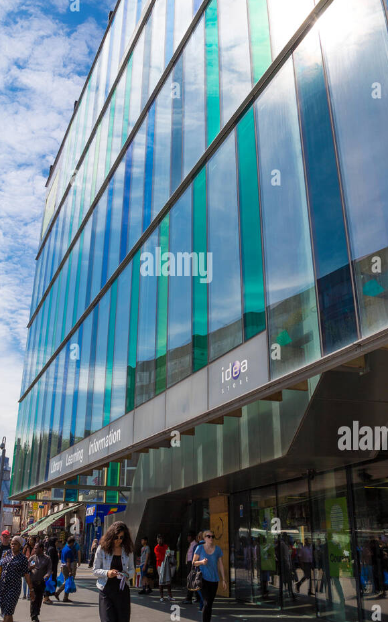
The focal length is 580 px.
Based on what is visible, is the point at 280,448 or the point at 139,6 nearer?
the point at 280,448

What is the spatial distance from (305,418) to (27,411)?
2640cm

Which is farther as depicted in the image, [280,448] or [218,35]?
[218,35]

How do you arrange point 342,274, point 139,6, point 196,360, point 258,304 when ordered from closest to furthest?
point 342,274
point 258,304
point 196,360
point 139,6

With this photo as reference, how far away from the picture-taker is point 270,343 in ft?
29.9

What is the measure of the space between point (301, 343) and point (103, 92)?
22422 millimetres

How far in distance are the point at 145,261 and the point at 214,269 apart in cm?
534

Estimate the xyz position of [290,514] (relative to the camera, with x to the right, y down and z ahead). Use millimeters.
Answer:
(2277, 4816, 13845)

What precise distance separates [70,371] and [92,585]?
8748 millimetres

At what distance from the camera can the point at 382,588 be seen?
411 inches

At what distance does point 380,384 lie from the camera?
30.2ft

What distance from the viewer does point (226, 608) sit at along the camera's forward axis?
14378 mm

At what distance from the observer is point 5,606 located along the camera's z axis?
940 centimetres

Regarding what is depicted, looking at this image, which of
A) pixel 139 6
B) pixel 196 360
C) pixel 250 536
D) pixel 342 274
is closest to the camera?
pixel 342 274

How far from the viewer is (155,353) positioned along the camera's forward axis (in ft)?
48.2

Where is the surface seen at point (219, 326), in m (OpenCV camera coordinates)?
(0.49, 0.30, 11.29)

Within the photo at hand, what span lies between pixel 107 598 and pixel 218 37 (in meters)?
12.6

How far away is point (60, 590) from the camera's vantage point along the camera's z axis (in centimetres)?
1952

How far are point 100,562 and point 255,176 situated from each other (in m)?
7.18

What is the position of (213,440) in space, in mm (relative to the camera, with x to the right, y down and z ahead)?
(480, 3228, 14515)

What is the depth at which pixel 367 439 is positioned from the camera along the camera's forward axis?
10.3m

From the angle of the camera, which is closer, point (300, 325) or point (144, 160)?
point (300, 325)

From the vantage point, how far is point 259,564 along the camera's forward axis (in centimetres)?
1530
